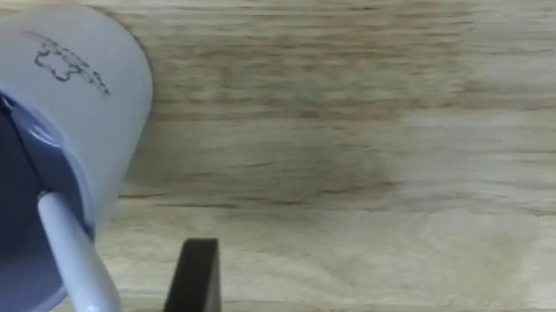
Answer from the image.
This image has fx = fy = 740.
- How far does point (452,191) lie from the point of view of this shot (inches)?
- I'd estimate 13.4 inches.
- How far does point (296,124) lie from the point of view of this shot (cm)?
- The camera is 33.1 centimeters from point (296,124).
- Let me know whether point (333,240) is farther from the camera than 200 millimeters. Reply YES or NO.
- YES
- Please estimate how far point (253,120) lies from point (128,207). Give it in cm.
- Best guess: 7.5 centimeters.
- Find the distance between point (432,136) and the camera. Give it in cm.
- About 33.1 centimeters.
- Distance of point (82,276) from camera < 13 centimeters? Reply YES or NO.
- NO
